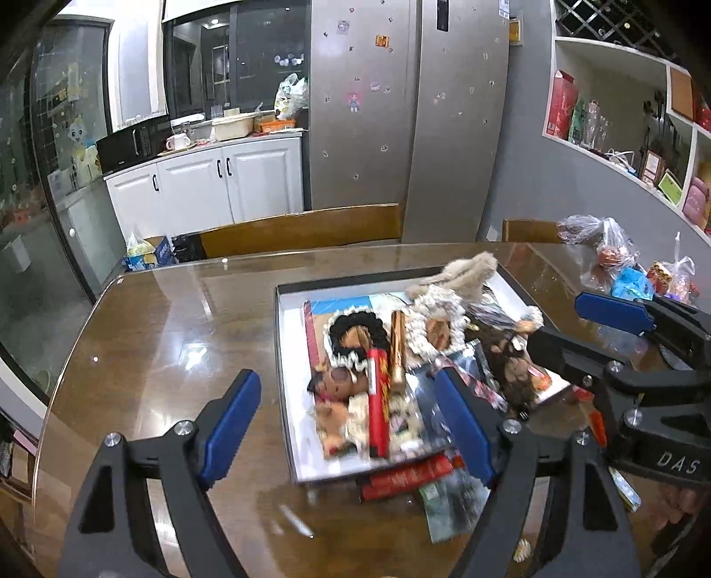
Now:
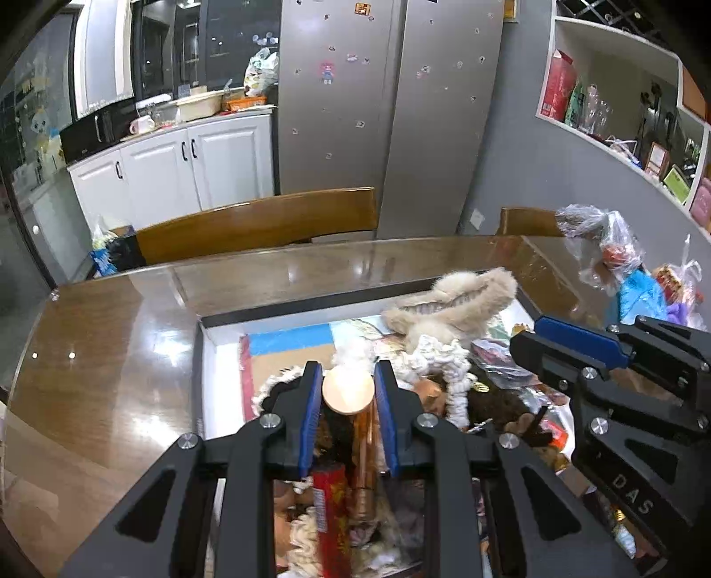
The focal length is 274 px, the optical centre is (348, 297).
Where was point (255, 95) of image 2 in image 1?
[285, 119]
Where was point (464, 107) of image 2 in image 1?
[477, 130]
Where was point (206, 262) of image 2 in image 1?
[266, 256]
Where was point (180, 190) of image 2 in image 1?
[213, 204]
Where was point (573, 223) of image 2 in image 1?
[573, 232]
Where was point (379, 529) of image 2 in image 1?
[407, 419]
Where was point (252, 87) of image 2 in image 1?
[282, 111]
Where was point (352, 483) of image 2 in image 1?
[390, 362]
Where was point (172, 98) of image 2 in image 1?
[206, 118]
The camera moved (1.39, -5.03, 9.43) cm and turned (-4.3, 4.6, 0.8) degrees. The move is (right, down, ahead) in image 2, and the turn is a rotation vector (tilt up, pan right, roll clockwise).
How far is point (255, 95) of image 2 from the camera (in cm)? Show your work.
In image 1: (285, 119)
Lens distortion: too large to triangulate
Depth ~ 110.3 cm
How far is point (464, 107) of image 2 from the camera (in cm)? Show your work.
In image 1: (477, 130)
Lens distortion: too large to triangulate
Depth ~ 87.4 cm
